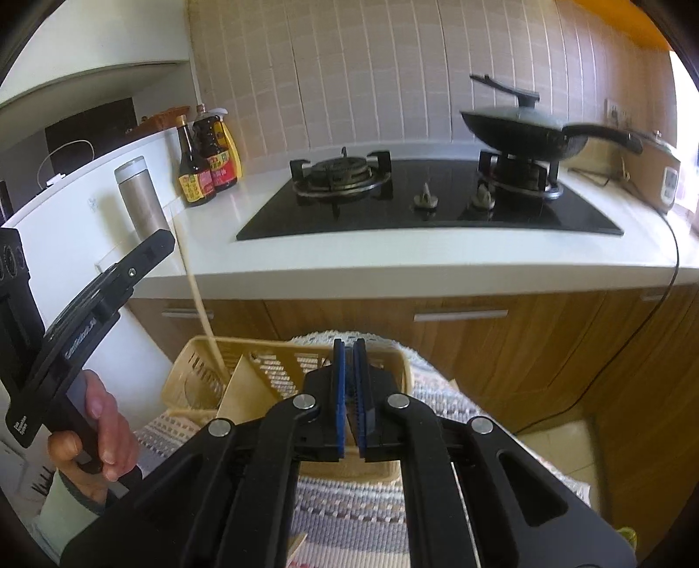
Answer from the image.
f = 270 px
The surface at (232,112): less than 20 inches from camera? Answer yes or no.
no
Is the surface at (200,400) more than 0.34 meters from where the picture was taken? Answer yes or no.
no
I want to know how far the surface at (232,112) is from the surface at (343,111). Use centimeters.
Best guess: 37.3 centimeters.
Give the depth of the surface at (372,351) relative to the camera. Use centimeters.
Looks like 17.8 centimeters.
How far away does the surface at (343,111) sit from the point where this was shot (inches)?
27.0 inches, roughly.
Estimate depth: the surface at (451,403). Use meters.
0.266 meters from the camera.
